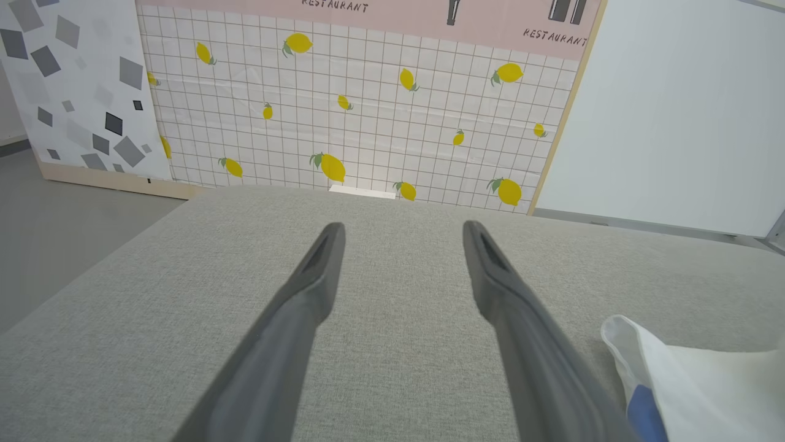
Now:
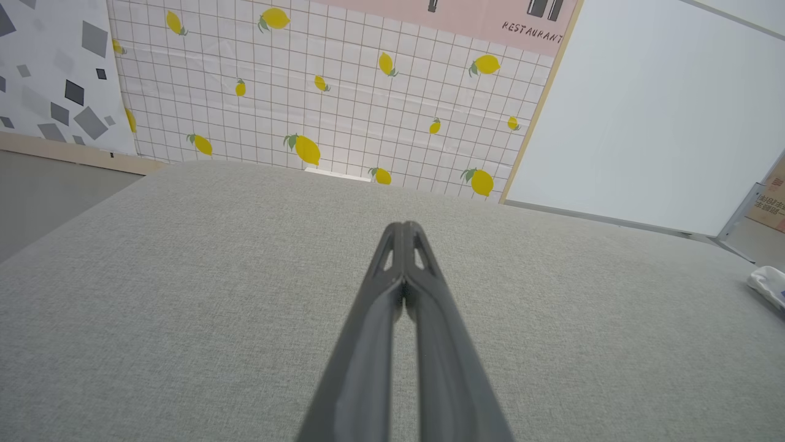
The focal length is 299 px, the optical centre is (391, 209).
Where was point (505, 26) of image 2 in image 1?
[526, 33]
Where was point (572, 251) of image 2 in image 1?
[617, 266]
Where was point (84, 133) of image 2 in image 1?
[123, 161]
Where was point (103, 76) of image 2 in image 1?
[139, 107]
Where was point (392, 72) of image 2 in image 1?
[414, 87]
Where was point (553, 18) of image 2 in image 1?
[576, 22]
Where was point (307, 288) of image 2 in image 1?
[345, 317]
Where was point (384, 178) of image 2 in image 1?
[409, 193]
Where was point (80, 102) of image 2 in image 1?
[118, 132]
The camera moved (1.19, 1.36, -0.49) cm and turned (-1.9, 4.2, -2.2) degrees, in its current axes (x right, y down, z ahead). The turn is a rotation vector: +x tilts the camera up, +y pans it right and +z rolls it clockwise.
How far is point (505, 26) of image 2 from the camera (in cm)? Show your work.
Same point in image 1: (526, 33)
Lens distortion: small
Corrected for the turn = (526, 33) rotated by (1.9, -4.2, 2.2) degrees = (509, 30)
Parallax in x = 509 - 505 = 4 px, too small to triangulate
Estimated depth: about 79.4 cm
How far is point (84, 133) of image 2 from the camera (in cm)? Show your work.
Same point in image 1: (123, 161)
Lens distortion: too large to triangulate
Estimated depth: about 96.1 cm
